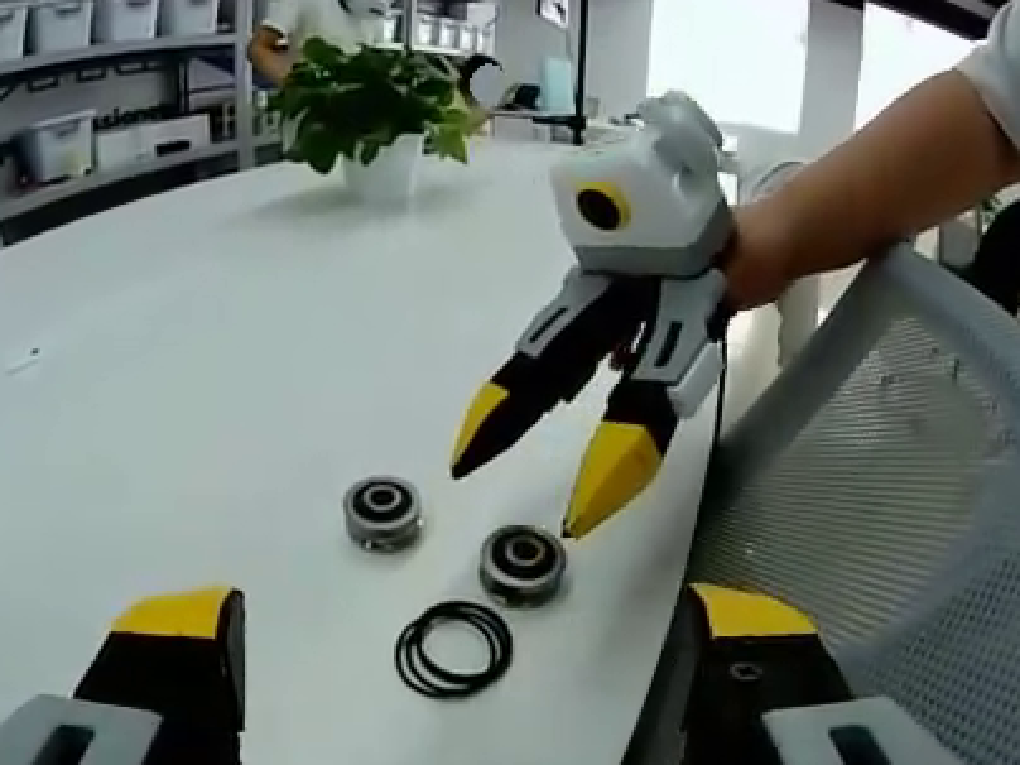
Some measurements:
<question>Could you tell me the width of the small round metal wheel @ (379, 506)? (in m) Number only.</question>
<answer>0.039</answer>
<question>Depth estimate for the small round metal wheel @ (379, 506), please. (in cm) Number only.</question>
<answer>27.3</answer>
